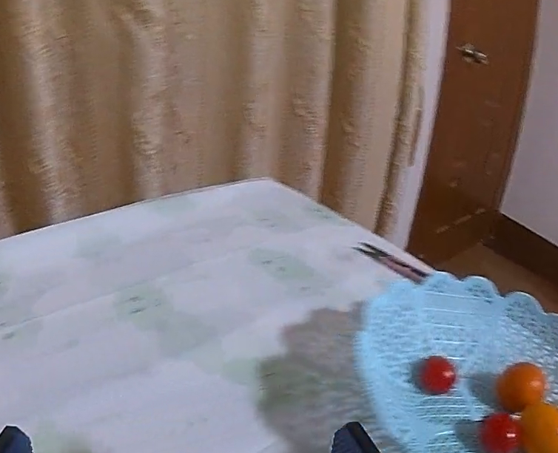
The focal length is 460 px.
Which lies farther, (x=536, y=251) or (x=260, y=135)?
(x=536, y=251)

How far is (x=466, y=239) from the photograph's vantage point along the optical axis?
2.155 metres

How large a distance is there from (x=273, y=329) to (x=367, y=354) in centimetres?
10.5

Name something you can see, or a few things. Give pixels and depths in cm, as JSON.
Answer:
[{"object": "table", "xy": [112, 381], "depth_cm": 26.9}]

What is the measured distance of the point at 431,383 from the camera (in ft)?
0.947

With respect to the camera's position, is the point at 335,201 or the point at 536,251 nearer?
the point at 335,201

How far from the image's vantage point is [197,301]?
0.359 meters

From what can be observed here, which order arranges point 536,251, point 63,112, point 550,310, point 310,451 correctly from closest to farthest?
point 310,451 → point 63,112 → point 550,310 → point 536,251

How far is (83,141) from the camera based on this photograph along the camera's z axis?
0.658m

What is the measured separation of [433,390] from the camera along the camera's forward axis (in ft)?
0.946

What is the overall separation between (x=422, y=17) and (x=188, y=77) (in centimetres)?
54.6

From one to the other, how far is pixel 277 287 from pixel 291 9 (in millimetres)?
593

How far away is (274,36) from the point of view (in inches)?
29.71

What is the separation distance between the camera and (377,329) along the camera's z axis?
29.1 cm

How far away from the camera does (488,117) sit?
1.799 metres

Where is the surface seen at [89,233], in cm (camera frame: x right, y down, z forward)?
(-18.4, 0.3, 41.8)

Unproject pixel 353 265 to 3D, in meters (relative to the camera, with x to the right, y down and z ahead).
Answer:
(0.073, 0.037, 0.443)

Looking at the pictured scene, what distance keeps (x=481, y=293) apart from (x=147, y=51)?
19.71 inches
